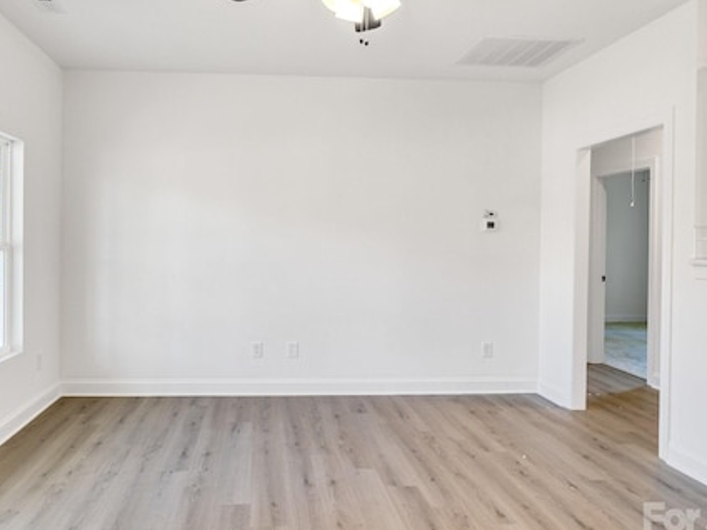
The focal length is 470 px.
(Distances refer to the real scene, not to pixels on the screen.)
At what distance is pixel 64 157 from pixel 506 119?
3.89 m

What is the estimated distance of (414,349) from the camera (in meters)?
4.29

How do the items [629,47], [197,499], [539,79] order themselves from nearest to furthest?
[197,499] → [629,47] → [539,79]

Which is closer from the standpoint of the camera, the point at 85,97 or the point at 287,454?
the point at 287,454

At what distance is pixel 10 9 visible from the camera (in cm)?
257

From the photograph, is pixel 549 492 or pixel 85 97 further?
pixel 85 97

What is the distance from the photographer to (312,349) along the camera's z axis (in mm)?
4107

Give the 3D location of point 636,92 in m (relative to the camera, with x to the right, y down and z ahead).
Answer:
(1.85, -1.16, 3.42)

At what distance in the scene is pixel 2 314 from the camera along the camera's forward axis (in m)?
3.01

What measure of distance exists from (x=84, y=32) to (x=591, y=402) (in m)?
4.90

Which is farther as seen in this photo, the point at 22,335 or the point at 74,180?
the point at 74,180

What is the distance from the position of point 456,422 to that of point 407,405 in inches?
17.1

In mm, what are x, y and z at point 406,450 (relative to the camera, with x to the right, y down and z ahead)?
(307, 1176, 3118)

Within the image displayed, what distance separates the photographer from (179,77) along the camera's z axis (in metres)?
3.77

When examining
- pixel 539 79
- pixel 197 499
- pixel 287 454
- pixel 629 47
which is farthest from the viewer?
pixel 539 79

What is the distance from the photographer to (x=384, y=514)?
2.37 m

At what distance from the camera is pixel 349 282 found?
415 centimetres

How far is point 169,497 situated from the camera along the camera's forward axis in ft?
7.68

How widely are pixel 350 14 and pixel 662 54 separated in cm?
223

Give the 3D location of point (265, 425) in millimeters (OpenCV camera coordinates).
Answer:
(-646, 1152, 3353)

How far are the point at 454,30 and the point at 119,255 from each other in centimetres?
311

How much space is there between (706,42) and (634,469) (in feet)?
8.25

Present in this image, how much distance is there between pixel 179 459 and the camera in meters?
2.75
